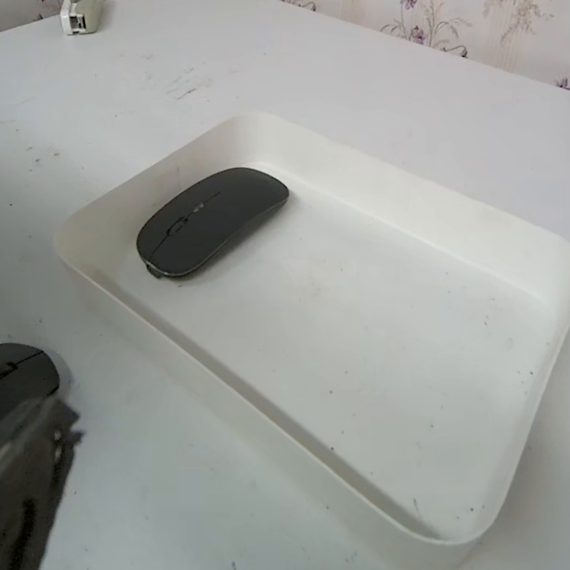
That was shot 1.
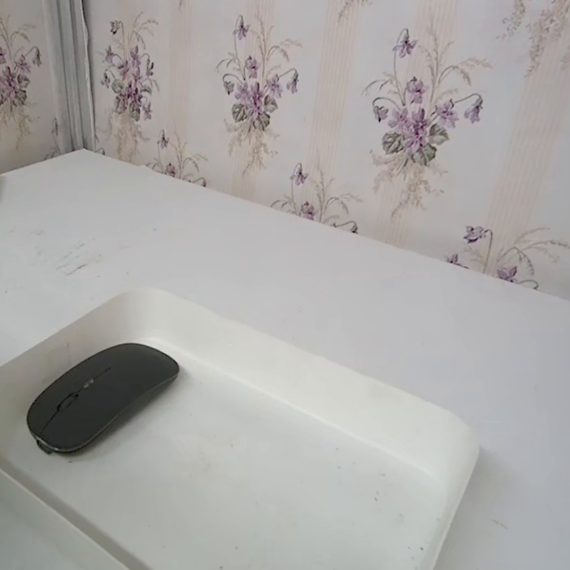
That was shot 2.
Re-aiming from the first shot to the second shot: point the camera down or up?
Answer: Up
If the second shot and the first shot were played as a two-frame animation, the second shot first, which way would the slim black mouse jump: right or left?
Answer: Right
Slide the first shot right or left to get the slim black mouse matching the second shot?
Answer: Left
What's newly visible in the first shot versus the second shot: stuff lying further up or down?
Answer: Down
